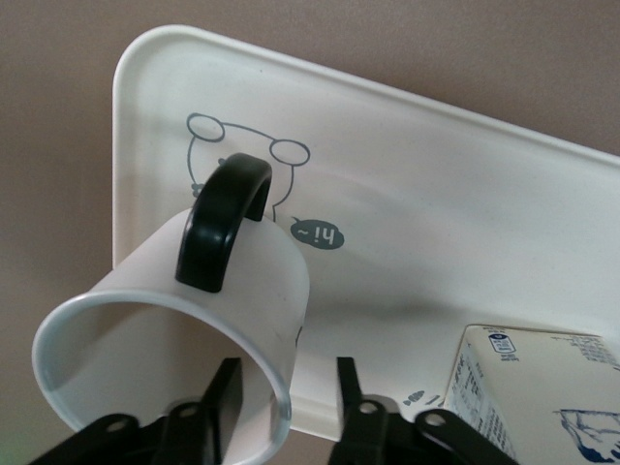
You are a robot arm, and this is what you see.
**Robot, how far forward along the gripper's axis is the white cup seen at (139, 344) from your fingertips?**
~1.6 centimetres.

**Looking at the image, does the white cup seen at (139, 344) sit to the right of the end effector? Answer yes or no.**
No.

